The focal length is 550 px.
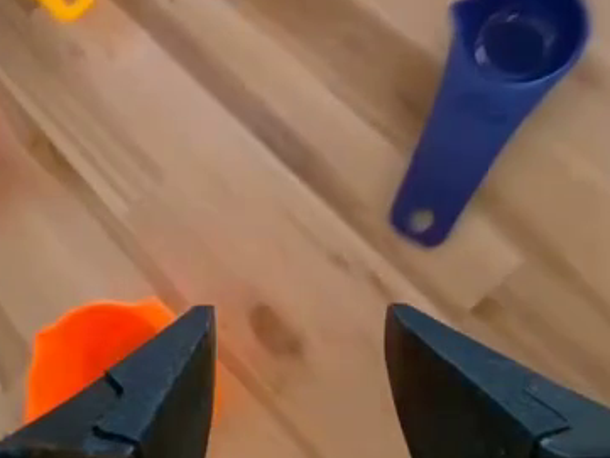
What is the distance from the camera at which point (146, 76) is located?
317 millimetres

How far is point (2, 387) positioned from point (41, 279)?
0.070 meters

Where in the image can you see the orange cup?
[102, 357]

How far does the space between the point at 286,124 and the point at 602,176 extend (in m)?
0.149

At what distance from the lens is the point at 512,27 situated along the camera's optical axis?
261 millimetres

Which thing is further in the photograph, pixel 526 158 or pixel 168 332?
pixel 526 158

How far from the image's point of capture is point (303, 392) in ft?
0.888

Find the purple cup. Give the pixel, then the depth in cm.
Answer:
(499, 65), 26.2 cm

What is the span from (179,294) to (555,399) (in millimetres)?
244

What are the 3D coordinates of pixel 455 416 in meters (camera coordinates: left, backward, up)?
(-0.021, -0.080, -0.027)

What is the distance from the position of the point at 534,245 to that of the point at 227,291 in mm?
150

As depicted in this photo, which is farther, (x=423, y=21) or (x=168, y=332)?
(x=423, y=21)

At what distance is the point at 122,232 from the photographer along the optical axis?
1.007 feet

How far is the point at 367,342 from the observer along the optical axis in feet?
0.875

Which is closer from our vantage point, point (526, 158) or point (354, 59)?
point (526, 158)

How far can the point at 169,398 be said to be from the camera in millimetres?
65

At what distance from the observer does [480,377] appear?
76 mm

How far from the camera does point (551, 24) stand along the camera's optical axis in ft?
0.829

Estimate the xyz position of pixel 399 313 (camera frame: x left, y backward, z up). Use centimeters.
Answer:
(-1.7, -10.4, -1.6)
